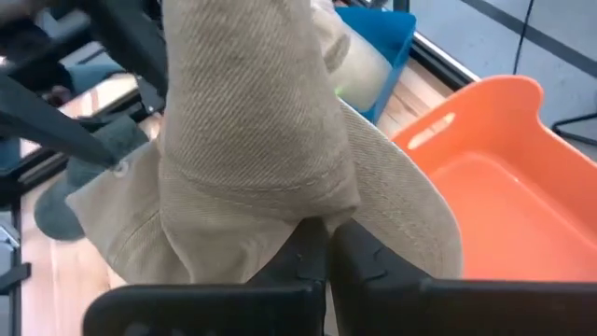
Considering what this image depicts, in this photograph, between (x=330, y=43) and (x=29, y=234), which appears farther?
(x=29, y=234)

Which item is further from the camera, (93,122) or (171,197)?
(93,122)

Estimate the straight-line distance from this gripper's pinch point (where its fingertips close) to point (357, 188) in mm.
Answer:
16

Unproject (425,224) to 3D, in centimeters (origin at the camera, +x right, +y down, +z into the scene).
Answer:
(4.8, 2.1, 11.3)

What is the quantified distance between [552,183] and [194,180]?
388mm

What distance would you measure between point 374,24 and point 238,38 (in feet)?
1.529

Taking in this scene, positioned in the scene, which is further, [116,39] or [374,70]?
[374,70]

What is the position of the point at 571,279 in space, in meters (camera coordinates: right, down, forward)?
(0.279, 0.112, 0.305)

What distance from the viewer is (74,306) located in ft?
1.439

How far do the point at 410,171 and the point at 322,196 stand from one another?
0.120ft

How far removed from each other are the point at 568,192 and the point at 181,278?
1.264 feet

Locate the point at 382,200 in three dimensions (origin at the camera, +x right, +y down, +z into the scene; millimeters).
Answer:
(31, 11, 110)

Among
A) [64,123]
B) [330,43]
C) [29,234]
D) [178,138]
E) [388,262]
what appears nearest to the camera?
[388,262]

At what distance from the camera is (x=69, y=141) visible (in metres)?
0.128

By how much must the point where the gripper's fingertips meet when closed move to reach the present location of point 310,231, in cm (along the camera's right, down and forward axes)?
(-0.7, -0.1, -2.5)

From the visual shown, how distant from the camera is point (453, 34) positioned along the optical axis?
1.581 m

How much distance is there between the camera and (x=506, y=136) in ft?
1.132

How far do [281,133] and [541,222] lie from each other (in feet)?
1.229

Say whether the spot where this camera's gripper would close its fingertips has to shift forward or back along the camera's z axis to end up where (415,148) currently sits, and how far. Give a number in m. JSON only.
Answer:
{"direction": "forward", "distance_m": 0.221}

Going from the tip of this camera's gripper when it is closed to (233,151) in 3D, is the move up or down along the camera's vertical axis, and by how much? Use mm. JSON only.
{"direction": "up", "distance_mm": 24}

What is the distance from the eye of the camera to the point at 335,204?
10.1cm

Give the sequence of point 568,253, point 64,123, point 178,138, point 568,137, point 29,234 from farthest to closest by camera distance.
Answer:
point 568,137 → point 29,234 → point 568,253 → point 64,123 → point 178,138

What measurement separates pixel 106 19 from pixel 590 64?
187.6 cm

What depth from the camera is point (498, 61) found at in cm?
144.7

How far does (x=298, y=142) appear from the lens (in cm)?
9.4

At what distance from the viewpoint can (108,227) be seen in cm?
13.8

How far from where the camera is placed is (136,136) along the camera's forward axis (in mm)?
533
